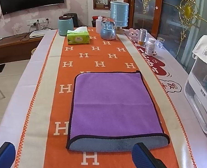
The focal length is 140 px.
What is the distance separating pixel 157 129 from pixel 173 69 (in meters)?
0.448

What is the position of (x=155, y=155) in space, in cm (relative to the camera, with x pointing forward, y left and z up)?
(33.6, -15.5, -18.9)

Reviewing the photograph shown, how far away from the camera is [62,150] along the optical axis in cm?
32.0

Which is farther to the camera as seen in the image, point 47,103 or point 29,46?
point 29,46

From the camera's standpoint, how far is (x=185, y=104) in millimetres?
516

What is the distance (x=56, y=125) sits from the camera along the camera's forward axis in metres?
0.380

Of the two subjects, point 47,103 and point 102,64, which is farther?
point 102,64

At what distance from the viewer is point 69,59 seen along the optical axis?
67.2 centimetres

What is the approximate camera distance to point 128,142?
13.48 inches

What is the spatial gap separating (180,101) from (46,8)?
2.314 metres

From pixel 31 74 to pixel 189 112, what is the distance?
2.273ft

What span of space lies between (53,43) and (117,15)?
0.499m

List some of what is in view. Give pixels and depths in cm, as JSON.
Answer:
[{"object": "grey underside", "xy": [118, 143], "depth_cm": 34.0}, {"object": "towel", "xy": [115, 107], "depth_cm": 45.3}, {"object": "table", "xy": [27, 77], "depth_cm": 54.3}]

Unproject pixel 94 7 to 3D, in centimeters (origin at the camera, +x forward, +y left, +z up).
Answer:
(204.6, 7.1, 126.8)

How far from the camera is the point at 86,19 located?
2208mm

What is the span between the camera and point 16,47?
188.7 cm

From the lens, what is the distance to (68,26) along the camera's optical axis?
35.25 inches

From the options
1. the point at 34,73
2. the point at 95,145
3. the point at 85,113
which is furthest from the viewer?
the point at 34,73
